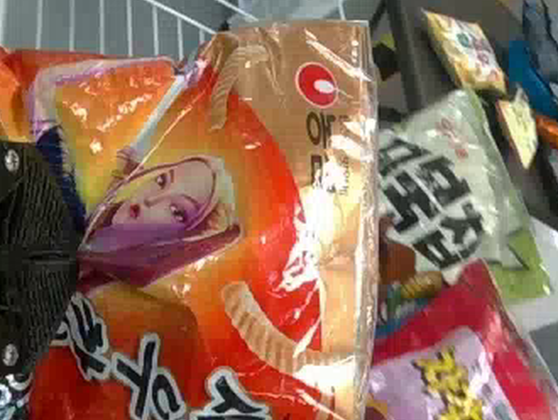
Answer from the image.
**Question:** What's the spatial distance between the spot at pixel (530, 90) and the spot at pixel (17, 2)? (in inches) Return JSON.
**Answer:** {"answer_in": 51.6}

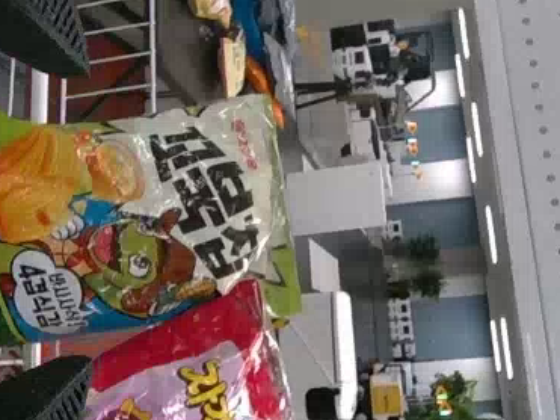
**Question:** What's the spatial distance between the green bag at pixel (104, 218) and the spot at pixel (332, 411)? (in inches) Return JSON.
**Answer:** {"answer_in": 120.3}

